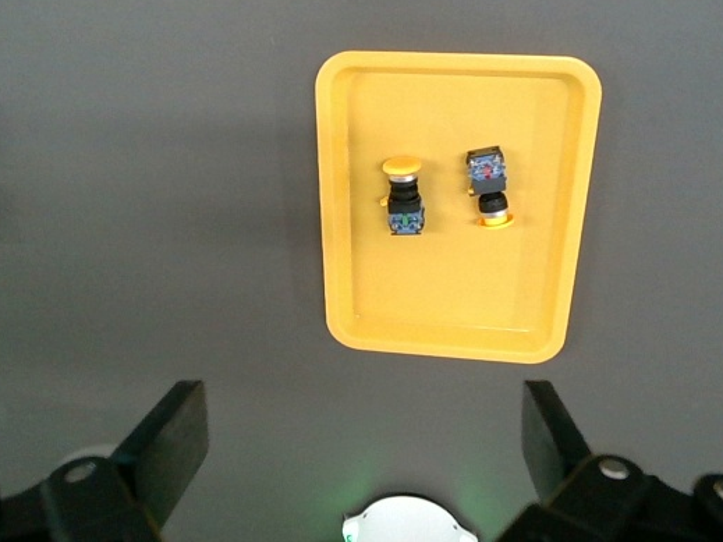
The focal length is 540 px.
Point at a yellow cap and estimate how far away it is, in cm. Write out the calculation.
Location: (400, 166)
Edge pixels: (382, 166), (421, 166)
Span in pixels = 421 - 382 = 39 px
Real span ≈ 3.9 cm
Distance from the camera = focal length * real span / span in pixels = 540 * 3.9 / 39 = 54.0 cm
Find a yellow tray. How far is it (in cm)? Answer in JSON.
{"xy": [461, 290], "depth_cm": 61.0}
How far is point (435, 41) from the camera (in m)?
0.515
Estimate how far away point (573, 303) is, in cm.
59.9
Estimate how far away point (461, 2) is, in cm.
49.9
